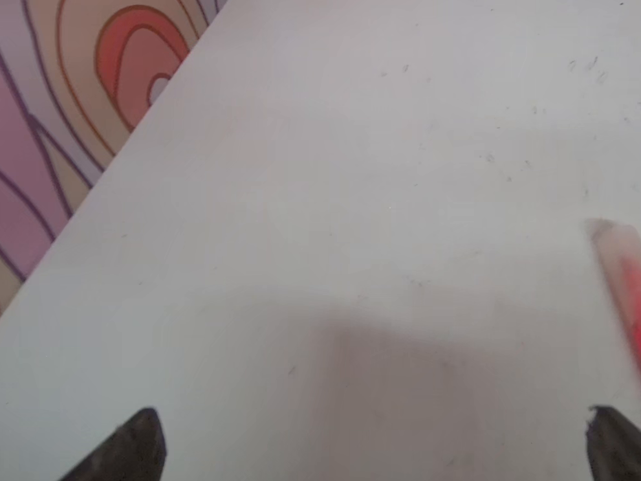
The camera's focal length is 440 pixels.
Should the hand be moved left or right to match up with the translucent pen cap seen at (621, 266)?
Right.
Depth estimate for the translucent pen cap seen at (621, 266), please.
Around 16.7 cm.
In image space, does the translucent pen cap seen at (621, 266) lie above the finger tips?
Yes.
